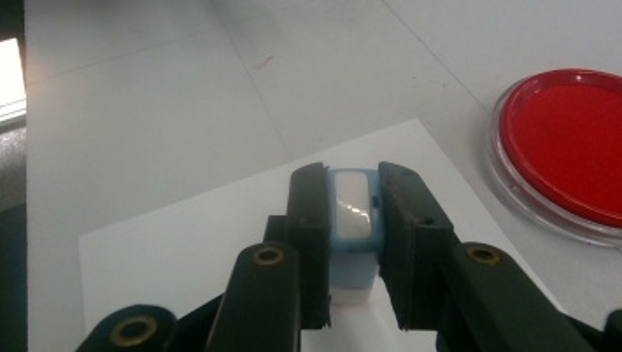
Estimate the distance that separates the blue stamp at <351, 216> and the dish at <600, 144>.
12.0 cm
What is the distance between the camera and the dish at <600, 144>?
14.5 cm
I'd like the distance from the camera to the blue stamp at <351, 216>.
8.9 cm
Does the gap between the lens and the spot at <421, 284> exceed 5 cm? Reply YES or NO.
YES
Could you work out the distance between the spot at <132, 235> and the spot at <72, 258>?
2.2 cm
